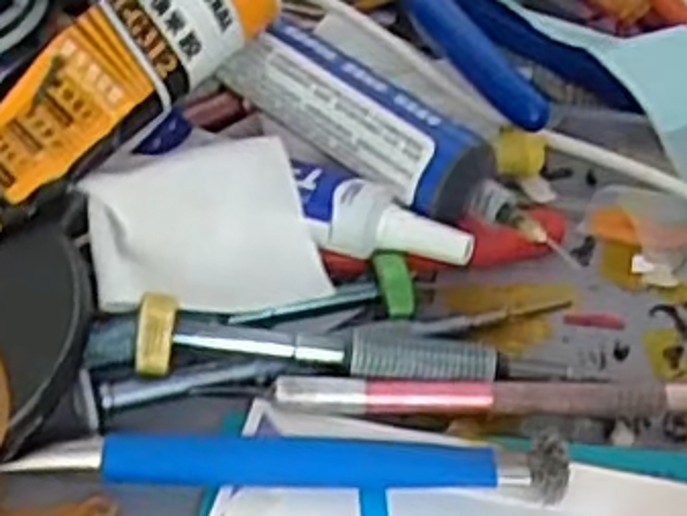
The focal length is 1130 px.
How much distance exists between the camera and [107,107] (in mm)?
280

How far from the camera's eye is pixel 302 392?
25.2cm

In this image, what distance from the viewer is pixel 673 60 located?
32.4 cm

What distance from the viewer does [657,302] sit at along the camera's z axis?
29.4 cm

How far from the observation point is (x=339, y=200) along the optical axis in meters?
0.278

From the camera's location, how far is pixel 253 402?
255 millimetres

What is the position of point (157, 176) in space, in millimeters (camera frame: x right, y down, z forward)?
(-45, -20, 277)

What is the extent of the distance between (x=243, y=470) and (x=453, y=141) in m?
0.100

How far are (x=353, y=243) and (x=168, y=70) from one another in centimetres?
6.2

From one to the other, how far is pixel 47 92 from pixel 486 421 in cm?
13.7

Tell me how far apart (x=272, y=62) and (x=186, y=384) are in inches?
3.76

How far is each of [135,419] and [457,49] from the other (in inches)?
5.82

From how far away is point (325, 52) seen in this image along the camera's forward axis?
0.303 metres

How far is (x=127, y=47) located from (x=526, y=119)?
0.351ft

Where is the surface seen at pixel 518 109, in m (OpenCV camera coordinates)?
(0.048, -0.040, 0.312)

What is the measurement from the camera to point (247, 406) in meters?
0.255

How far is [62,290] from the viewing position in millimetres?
259

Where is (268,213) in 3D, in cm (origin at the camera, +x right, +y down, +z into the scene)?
(-1.9, -1.1, 28.2)
